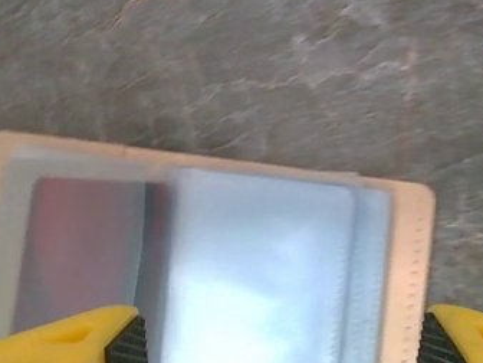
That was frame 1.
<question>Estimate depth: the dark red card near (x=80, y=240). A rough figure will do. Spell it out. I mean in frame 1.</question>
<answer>eight inches</answer>
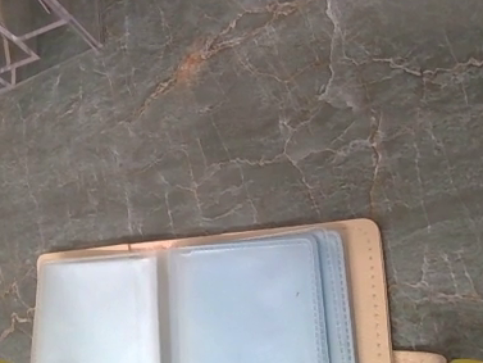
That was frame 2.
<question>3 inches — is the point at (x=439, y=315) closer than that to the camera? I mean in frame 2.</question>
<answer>no</answer>
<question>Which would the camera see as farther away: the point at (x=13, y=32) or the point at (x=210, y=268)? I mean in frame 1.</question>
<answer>the point at (x=13, y=32)</answer>
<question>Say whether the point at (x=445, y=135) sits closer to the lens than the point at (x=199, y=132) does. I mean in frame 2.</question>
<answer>yes</answer>
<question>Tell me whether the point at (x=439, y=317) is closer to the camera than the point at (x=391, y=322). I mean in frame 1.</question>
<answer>yes</answer>
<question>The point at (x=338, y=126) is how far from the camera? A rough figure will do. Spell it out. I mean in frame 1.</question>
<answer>seven inches</answer>
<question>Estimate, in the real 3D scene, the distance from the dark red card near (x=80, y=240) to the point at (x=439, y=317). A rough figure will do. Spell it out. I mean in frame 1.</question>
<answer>five inches</answer>
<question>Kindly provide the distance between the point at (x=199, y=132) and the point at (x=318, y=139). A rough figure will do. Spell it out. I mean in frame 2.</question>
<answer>two inches</answer>
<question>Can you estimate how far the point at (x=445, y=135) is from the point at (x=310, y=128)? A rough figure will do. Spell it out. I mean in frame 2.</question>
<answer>two inches</answer>
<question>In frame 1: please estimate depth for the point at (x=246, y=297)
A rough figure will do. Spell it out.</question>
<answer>seven inches</answer>
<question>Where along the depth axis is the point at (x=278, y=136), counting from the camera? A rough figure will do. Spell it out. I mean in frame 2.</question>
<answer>seven inches</answer>
